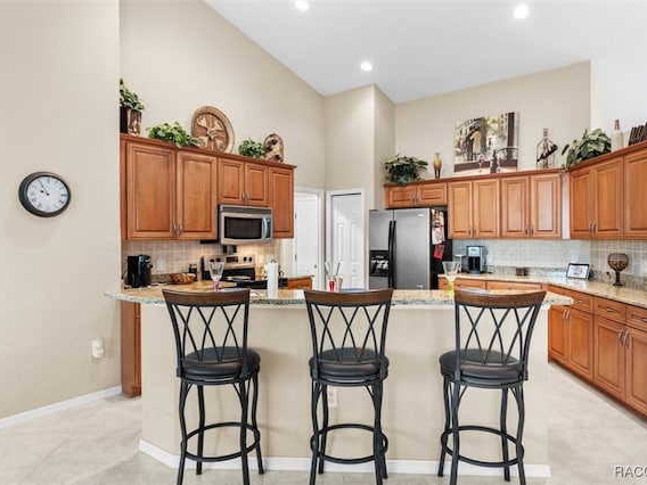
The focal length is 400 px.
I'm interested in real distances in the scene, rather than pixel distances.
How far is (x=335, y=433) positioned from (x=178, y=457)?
3.27ft

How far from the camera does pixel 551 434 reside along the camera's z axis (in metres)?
2.84

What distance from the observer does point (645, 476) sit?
2314 millimetres

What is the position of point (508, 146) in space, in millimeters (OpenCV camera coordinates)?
(2507, -1302, 5338)

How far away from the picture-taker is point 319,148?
6273mm

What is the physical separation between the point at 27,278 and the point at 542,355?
380 centimetres

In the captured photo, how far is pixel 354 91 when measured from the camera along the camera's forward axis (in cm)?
598

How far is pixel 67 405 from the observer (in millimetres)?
3469

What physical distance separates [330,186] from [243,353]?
14.4 ft

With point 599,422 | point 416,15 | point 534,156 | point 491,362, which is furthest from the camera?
point 534,156

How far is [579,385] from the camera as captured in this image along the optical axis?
3780mm

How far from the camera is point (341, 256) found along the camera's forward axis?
6.12 meters

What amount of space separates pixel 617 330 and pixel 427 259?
2.34 meters

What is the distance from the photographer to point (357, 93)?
5954 mm

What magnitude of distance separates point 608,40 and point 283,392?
483 cm

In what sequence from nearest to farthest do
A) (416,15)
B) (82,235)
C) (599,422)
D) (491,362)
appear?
(491,362) → (599,422) → (82,235) → (416,15)

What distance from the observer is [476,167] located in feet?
18.3

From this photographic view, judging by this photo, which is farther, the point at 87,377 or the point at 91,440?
the point at 87,377

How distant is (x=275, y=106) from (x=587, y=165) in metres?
3.97

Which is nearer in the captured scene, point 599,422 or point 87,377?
point 599,422

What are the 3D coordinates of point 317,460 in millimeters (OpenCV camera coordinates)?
(-33, 1197, 2193)

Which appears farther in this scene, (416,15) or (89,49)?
(416,15)

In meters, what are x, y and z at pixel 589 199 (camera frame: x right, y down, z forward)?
(2.84, -0.46, 4.18)
